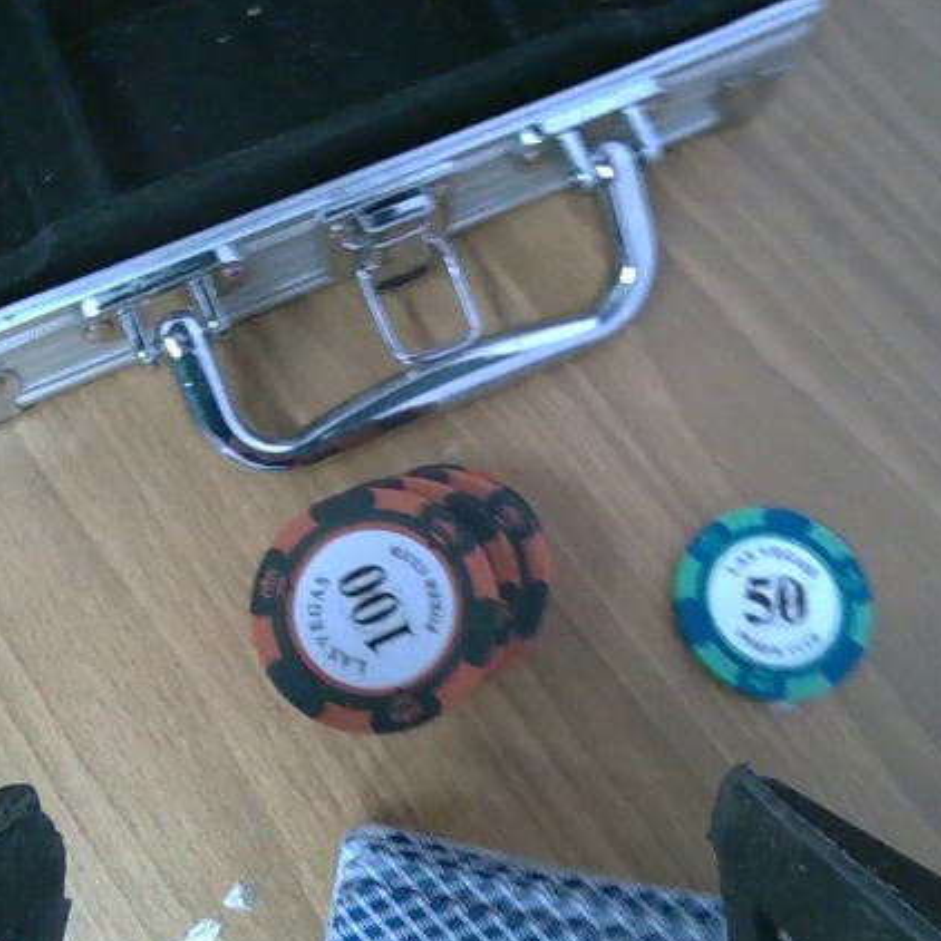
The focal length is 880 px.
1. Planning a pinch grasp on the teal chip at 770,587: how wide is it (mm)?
About 40 mm across.
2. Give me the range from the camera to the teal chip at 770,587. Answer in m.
Estimated at 0.177 m.
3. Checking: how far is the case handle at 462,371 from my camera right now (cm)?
Estimated at 18.3 cm.
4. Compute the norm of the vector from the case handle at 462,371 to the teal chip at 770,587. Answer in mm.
Approximately 77 mm.
